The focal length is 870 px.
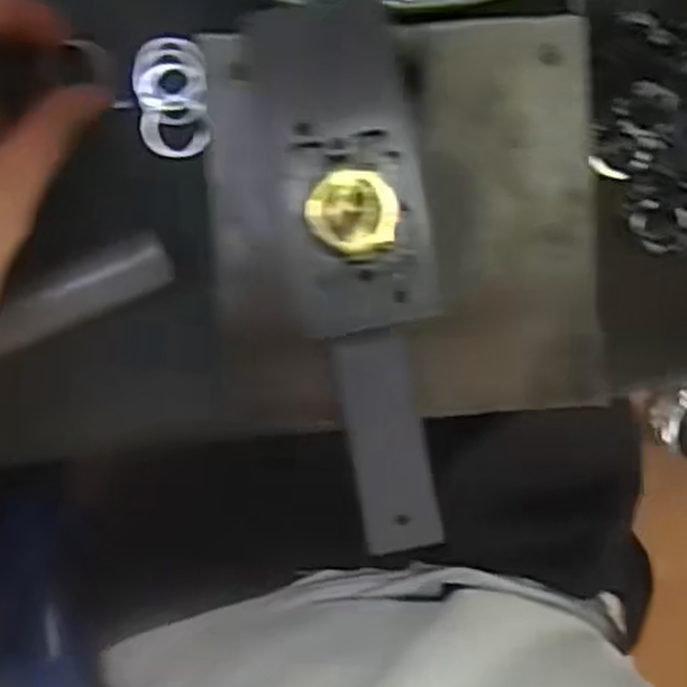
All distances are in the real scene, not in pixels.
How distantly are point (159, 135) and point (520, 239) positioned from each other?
0.482 feet

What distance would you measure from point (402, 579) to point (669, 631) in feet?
3.271

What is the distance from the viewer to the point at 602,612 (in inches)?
20.33

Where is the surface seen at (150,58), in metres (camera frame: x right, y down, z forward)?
(-0.075, -0.112, 0.340)

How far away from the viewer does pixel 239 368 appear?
13.12 inches

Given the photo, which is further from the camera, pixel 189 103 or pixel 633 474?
pixel 633 474

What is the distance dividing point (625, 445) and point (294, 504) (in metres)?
0.200

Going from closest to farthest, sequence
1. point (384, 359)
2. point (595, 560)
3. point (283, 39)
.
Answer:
point (283, 39)
point (384, 359)
point (595, 560)

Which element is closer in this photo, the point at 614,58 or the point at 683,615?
the point at 614,58

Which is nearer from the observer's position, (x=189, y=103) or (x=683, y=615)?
(x=189, y=103)

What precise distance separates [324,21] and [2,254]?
0.132 meters

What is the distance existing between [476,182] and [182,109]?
12.0 cm

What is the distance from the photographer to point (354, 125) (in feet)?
0.911

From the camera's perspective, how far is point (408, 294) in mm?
284

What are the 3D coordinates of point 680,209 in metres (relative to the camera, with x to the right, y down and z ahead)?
(0.138, -0.055, 0.353)

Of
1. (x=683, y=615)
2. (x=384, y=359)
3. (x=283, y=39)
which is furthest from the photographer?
(x=683, y=615)

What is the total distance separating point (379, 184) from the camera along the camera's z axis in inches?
10.94

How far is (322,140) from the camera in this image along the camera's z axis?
0.278 meters

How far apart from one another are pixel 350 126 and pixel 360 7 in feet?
0.118

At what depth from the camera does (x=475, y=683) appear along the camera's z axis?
1.177 feet

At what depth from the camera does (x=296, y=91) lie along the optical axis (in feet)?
0.900

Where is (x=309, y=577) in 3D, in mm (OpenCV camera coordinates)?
(-19, 129, 478)

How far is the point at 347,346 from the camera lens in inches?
12.85
